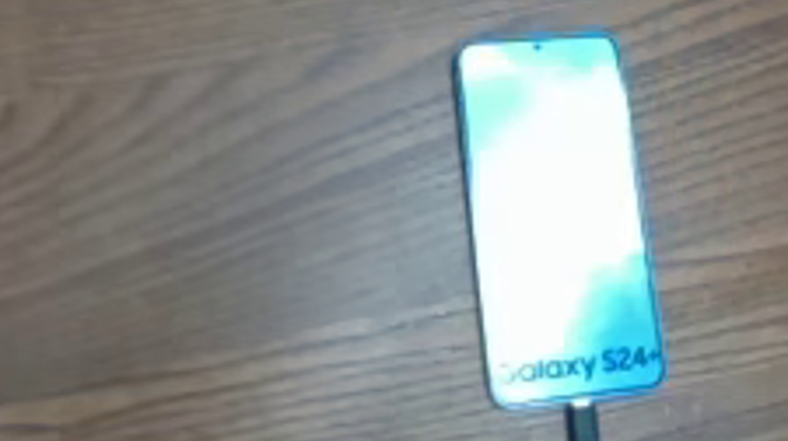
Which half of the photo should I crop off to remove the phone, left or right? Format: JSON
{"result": "right"}

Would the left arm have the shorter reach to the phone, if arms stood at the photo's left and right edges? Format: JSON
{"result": "no"}

